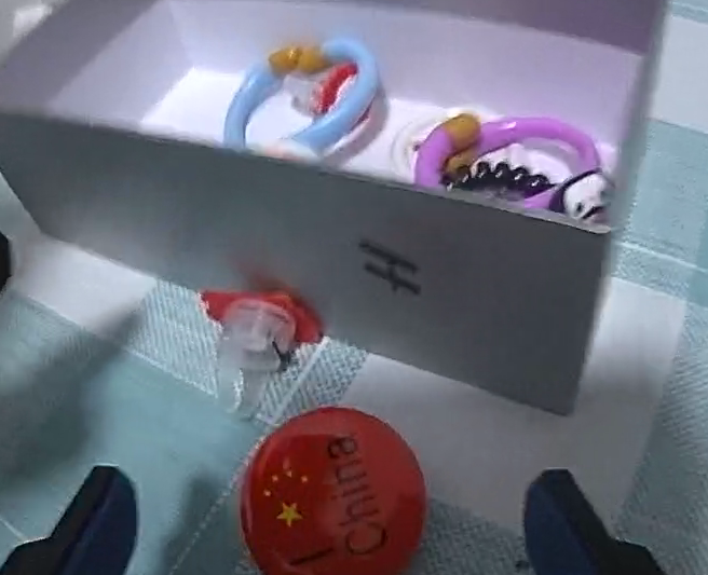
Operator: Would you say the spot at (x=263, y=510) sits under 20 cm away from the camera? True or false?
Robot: true
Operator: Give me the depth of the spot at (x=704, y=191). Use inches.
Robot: Close to 7.1 in.
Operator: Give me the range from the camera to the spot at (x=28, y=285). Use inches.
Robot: I'd estimate 7.9 in.
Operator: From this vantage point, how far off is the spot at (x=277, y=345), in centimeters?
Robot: The camera is 16.0 cm from the spot at (x=277, y=345).
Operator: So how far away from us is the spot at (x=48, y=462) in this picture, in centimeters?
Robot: 16.0 cm or so.
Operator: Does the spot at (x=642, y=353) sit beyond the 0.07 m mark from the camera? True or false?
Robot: true
